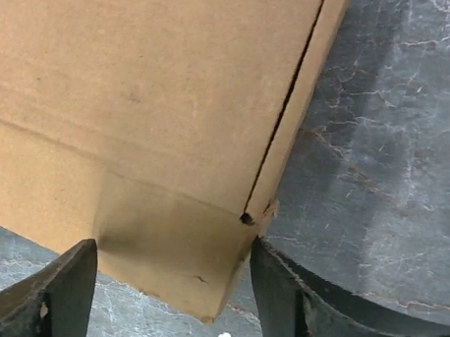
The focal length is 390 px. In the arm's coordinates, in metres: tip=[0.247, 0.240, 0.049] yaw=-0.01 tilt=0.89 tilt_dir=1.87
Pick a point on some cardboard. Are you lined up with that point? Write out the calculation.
Cardboard: at (119, 106)
Where the gripper would land, going straight down: (172, 250)
Error right in the image ≈ -0.014 m
Error up in the image ≈ 0.053 m
Image right, in the arm's axes = (cos(yaw), sin(yaw)) = (cos(-0.01), sin(-0.01)) = (1.000, -0.010)
Image up, in the arm's axes = (-sin(yaw), cos(yaw)) = (0.010, 1.000)
Move = error right · image right + error up · image up = -0.014 · (1.000, -0.010) + 0.053 · (0.010, 1.000) = (-0.013, 0.053) m
Target = tip + move = (0.247, 0.240) + (-0.013, 0.053) = (0.234, 0.293) m
Length of the move = √((-0.013)² + 0.053²) = 0.055 m
Lined up (within 0.02 m)? 0.055 ≥ 0.02, so no
